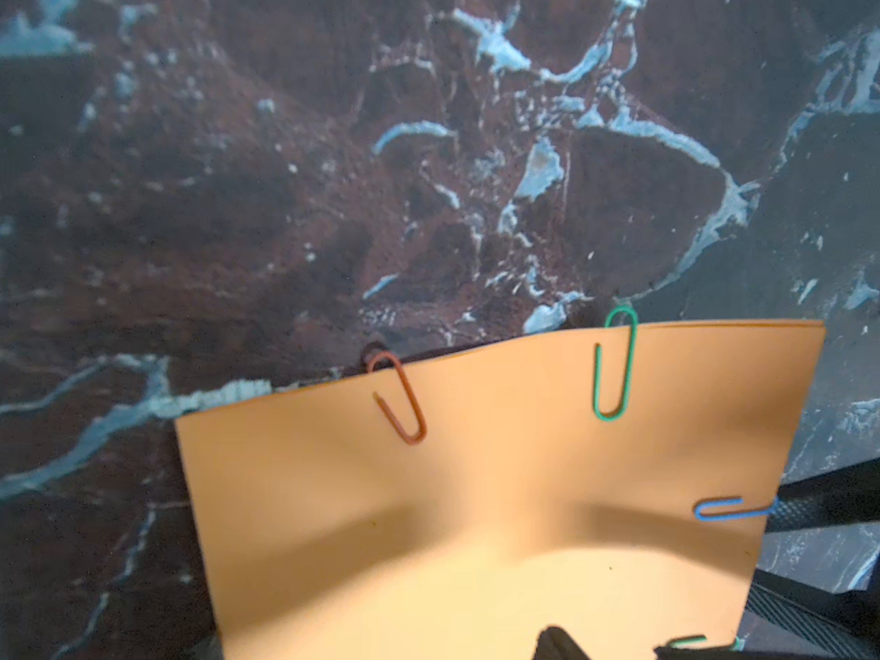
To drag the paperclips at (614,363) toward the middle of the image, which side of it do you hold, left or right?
left

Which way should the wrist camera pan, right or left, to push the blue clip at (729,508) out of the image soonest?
left

